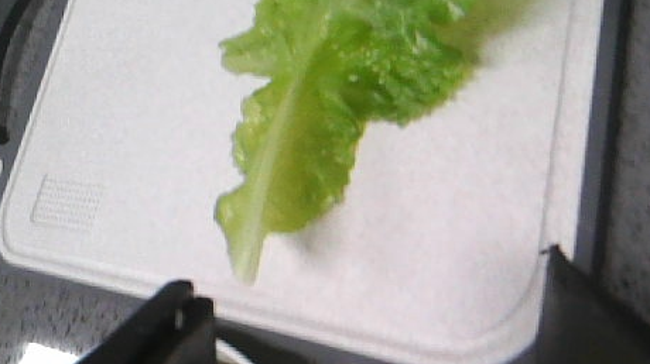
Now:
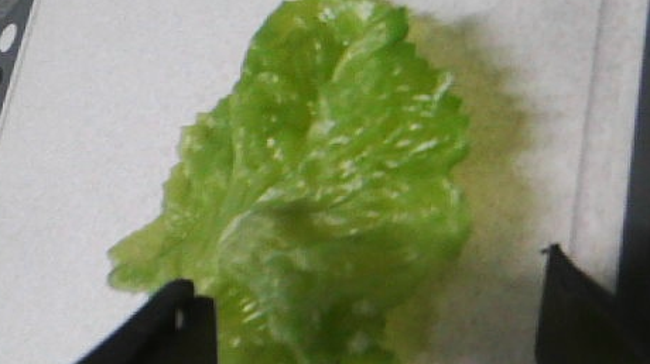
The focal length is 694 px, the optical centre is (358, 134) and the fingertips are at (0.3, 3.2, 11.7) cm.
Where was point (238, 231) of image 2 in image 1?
out of view
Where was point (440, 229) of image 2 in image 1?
out of view
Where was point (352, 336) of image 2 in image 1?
[432, 42]
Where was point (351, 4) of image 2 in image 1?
out of view
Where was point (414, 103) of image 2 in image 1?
out of view
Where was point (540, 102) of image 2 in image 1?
out of view
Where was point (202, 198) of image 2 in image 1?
[294, 5]
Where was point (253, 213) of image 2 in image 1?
out of view
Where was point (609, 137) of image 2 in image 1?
out of view
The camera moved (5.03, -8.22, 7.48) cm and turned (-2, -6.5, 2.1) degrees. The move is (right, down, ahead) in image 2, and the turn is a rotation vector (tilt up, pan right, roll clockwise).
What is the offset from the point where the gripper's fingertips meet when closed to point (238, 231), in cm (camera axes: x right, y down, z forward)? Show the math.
In image 1: out of view, so can't triangulate
Estimated depth ≈ 16.7 cm
Right of the camera = (x - centre x) · depth / focal length = (238 - 358) · 16.7 / 694 = -2.9 cm
Down from the camera = (y - centre y) · depth / focal length = (231 - 134) · 16.7 / 694 = 2.3 cm
From the fingertips = (right, down, depth) - fingertips = (-2.9, 2.3, 16.7) - (0.3, 3.2, 11.7) = (-3.2, -0.9, 5.0) cm
Between the fingers? no
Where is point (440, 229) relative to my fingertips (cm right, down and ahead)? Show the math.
In image 1: out of view, so can't triangulate
Estimated depth ≈ 13.9 cm
Right of the camera = (x - centre x) · depth / focal length = (440 - 358) · 13.9 / 694 = 1.6 cm
Down from the camera = (y - centre y) · depth / focal length = (229 - 134) · 13.9 / 694 = 1.9 cm
From the fingertips = (right, down, depth) - fingertips = (1.6, 1.9, 13.9) - (0.3, 3.2, 11.7) = (1.3, -1.3, 2.2) cm
Between the fingers? no
